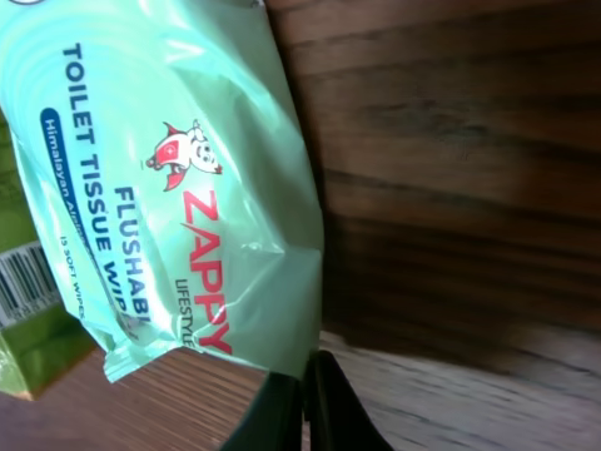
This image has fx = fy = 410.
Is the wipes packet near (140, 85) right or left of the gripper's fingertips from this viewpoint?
left
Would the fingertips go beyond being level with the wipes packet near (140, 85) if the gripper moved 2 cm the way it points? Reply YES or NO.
YES.
